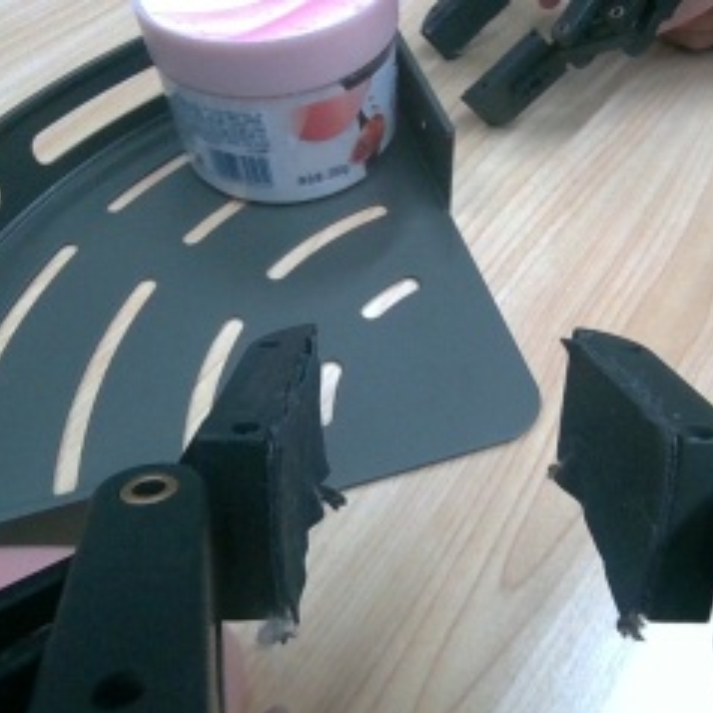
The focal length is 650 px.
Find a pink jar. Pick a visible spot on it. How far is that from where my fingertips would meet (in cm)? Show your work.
Where the fingertips would meet: pixel (439, 403), depth ≈ 11.4 cm
Pink jar: pixel (274, 67), depth ≈ 21.2 cm
Ahead = object depth - fingertip depth = 21.2 - 11.4 = 9.8 cm
Right of the fingertips ≈ -4.5 cm
Down from the fingertips ≈ -10.3 cm
Distance = √(ahead² + right² + down²) = √(9.8² + (-4.5)² + (-10.3)²) = 14.9 cm
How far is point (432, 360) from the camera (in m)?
0.221
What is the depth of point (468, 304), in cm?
23.4
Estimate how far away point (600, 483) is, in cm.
9.6
